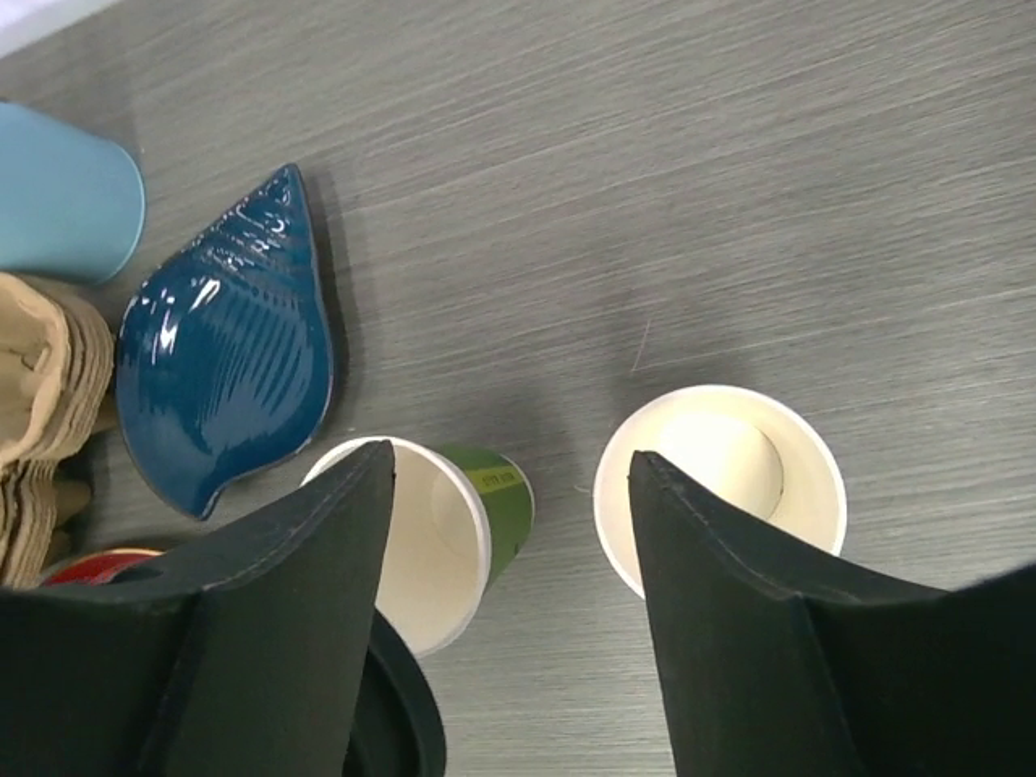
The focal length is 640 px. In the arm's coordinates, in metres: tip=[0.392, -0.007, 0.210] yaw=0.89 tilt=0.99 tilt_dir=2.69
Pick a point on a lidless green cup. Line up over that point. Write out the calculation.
Lidless green cup: at (426, 602)
Going straight down, the gripper lands at: (594, 453)
Error right in the picture ≈ -0.074 m
Error up in the picture ≈ -0.065 m
Picture right, in the arm's axes = (cos(yaw), sin(yaw)) = (cos(0.89), sin(0.89)) = (0.629, 0.777)
Picture up, in the arm's axes = (-sin(yaw), cos(yaw)) = (-0.777, 0.629)
Move = error right × picture right + error up × picture up = -0.074 × (0.629, 0.777) + (-0.065) × (-0.777, 0.629) = (0.004, -0.098) m
Target = tip + move = (0.392, -0.007) + (0.004, -0.098) = (0.396, -0.105) m
Distance to move = √(0.004² + (-0.098)²) = 0.098 m
Lined up already (within 0.02 m)? 0.098 ≥ 0.02, so no
